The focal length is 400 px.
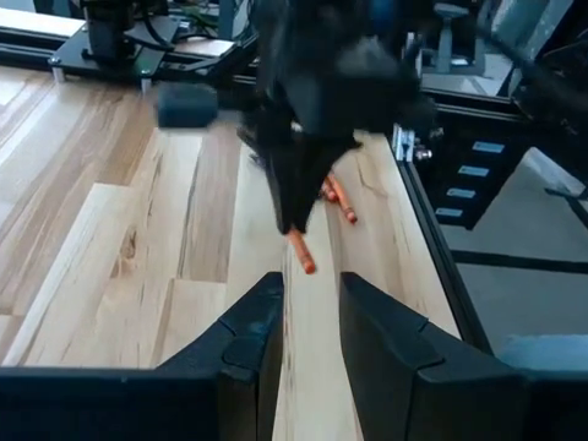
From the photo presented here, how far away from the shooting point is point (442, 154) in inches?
23.79

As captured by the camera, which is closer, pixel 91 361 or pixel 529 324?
pixel 91 361

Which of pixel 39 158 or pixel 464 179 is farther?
pixel 464 179

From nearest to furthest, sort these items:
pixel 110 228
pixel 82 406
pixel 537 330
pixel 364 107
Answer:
pixel 82 406 < pixel 364 107 < pixel 110 228 < pixel 537 330

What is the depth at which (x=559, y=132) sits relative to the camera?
595 millimetres

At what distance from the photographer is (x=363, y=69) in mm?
183

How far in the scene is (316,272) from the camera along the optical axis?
0.332 meters

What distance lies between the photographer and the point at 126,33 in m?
0.484

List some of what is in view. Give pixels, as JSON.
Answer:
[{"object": "crayon", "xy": [303, 256]}]

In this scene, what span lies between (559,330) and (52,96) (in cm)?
174.2

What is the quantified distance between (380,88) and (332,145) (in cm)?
6.6

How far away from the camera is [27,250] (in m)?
0.296

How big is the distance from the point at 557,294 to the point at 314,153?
1777 millimetres

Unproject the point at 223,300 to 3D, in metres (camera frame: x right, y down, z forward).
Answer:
(-0.053, 0.060, 0.296)

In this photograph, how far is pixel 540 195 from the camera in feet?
7.169

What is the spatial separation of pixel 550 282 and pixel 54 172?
187.8 cm

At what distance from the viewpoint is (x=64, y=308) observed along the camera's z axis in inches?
10.54

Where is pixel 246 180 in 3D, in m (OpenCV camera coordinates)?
(-0.049, -0.041, 0.406)
